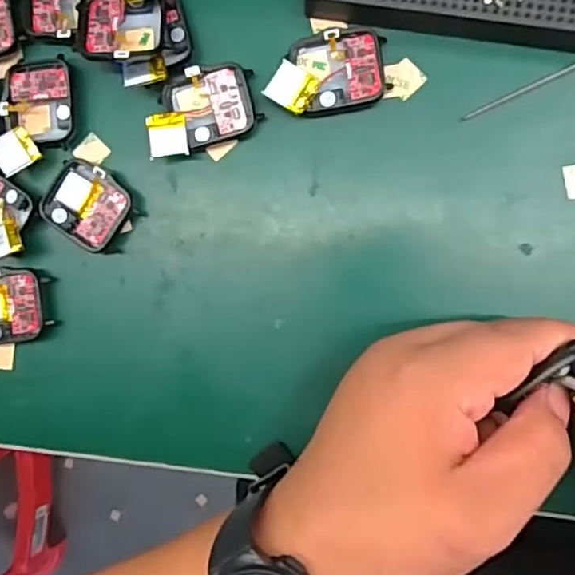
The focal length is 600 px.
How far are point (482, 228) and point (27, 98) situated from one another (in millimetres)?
237

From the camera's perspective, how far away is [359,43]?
0.28 meters

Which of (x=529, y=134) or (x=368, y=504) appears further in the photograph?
(x=529, y=134)

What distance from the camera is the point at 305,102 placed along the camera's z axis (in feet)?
0.91

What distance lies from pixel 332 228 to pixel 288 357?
0.221 feet

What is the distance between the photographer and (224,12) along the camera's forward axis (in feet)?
0.97

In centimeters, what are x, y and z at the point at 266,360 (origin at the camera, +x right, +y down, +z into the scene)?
(-1.1, 3.6, 30.0)

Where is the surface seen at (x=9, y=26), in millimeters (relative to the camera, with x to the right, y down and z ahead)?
(-145, -136, 294)

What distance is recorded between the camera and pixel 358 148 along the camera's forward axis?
29.0 centimetres

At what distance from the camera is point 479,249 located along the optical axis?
0.29 m

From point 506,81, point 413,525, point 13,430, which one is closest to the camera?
point 413,525

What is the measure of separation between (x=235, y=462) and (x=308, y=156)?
155 mm

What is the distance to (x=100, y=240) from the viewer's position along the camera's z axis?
296 millimetres

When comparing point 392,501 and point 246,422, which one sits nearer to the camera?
point 392,501

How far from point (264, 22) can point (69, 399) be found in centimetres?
21.8

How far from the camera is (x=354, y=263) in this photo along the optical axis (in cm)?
29.5

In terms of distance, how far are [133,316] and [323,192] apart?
0.377 feet

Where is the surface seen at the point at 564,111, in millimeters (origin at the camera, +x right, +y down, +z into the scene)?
(127, -82, 280)

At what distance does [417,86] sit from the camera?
0.28 metres

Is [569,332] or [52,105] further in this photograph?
[52,105]

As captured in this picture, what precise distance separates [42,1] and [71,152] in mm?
80

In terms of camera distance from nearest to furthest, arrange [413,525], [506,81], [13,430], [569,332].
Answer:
[413,525] < [569,332] < [506,81] < [13,430]

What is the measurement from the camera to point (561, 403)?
0.24 m
